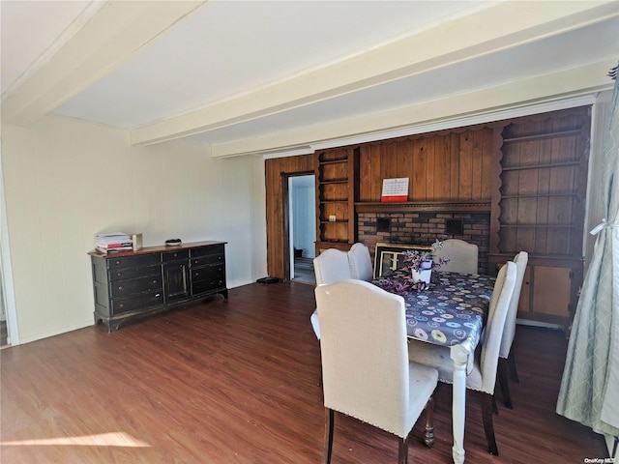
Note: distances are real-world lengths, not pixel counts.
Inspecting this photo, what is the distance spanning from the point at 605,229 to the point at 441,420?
59.4 inches

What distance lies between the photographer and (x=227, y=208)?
5504mm

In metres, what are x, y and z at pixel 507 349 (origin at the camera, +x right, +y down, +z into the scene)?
(1.31, 0.78, 2.10)

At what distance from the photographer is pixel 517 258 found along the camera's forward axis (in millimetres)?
2225

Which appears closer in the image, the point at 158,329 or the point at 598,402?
the point at 598,402

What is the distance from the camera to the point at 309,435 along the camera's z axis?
1.94 metres

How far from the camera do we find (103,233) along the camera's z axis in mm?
3953

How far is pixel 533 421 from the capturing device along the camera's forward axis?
2025 mm

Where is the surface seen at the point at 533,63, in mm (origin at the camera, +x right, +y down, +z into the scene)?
(1704, -1285, 2400)

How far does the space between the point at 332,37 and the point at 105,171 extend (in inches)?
133

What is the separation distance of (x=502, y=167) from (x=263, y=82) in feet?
9.19

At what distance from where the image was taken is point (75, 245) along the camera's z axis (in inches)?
146

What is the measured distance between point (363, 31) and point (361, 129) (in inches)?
71.1

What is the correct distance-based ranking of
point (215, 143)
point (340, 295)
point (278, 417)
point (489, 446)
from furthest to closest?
point (215, 143) > point (278, 417) > point (489, 446) > point (340, 295)

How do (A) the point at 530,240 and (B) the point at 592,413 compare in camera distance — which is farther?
(A) the point at 530,240

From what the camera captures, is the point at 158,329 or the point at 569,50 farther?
the point at 158,329

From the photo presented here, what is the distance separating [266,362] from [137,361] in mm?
1205

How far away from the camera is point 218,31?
1.87m

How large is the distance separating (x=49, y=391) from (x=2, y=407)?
264 mm

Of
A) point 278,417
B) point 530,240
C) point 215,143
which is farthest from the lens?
point 215,143

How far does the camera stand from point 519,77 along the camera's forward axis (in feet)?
8.75

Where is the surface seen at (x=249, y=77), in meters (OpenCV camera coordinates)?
(-0.49, -1.25, 2.56)

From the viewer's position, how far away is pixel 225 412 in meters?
2.17
